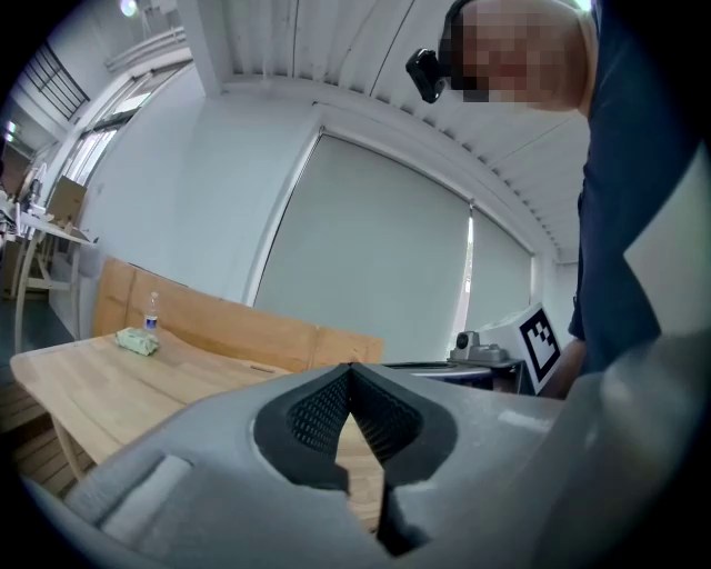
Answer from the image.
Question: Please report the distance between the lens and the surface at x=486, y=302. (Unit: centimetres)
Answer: 163.8 cm

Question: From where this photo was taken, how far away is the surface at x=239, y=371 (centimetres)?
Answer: 62.4 cm

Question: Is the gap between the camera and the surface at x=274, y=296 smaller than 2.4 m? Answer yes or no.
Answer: yes

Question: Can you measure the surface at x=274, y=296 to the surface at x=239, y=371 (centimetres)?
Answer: 55.1 cm

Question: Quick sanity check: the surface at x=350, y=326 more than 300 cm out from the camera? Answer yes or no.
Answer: no

